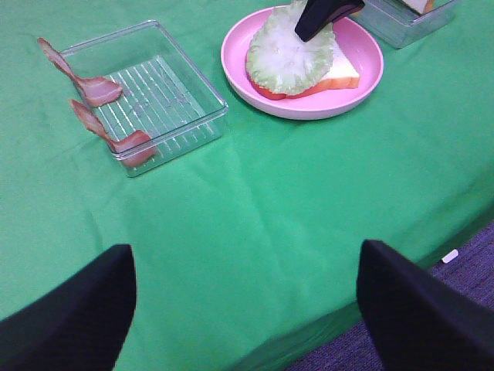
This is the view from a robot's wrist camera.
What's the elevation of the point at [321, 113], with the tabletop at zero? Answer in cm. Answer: 2.1 cm
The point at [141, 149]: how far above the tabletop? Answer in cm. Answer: 4.4 cm
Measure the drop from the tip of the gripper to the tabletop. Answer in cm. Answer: 23.2 cm
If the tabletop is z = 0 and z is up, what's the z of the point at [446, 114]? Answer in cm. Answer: 0.0 cm
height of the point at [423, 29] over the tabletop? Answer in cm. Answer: 1.9 cm
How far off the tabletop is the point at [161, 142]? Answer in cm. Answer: 4.3 cm
